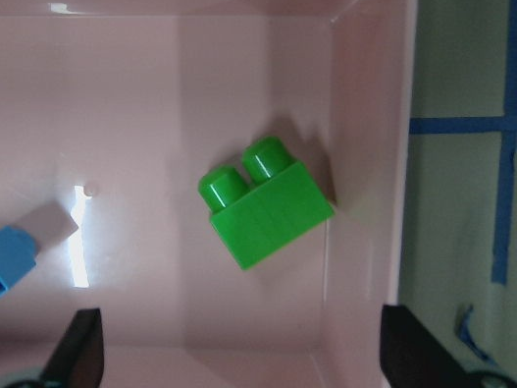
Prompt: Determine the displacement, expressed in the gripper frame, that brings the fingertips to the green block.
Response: Right 0.8 inches, up 0.5 inches, forward 4.1 inches

